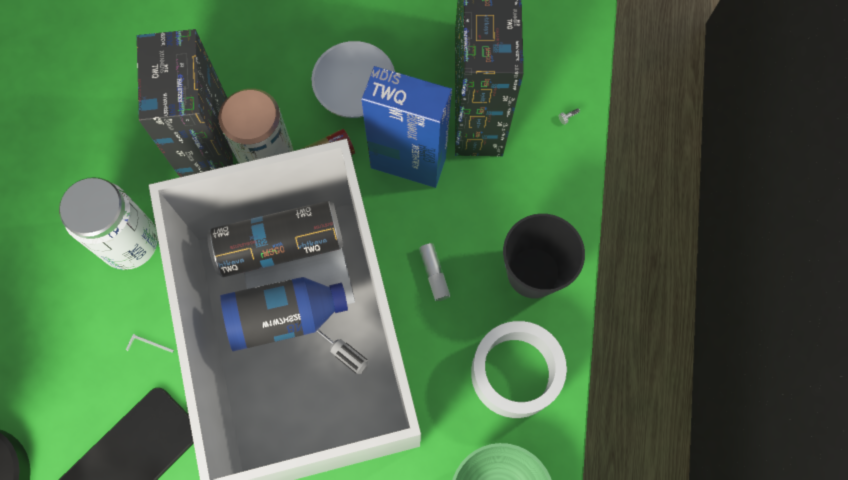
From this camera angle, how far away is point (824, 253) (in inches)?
44.41

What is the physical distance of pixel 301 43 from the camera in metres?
1.086

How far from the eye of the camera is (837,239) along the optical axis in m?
1.095

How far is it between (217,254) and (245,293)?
51 mm

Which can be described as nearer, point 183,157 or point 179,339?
point 179,339

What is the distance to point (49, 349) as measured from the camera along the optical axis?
969 millimetres

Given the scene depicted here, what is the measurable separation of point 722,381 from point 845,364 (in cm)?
43.8

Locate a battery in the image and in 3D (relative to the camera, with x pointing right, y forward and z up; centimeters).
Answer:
[434,272], at (1.2, 98.1, -3.7)

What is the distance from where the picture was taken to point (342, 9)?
110.1 centimetres

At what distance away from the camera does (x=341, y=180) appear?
0.944 meters

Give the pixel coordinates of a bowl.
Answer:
(346, 76)

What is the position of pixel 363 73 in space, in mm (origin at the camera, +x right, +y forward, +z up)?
(-75, 1070, 207)

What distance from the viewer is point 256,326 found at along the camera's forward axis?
2.781 feet

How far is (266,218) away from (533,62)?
0.410 metres

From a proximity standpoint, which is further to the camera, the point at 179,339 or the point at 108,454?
the point at 108,454

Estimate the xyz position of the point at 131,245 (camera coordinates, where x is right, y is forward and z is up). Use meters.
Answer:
(-0.319, 0.938, -0.006)

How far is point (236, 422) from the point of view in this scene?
3.098 feet

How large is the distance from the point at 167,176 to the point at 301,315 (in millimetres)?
298

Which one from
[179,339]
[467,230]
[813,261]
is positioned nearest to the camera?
[179,339]
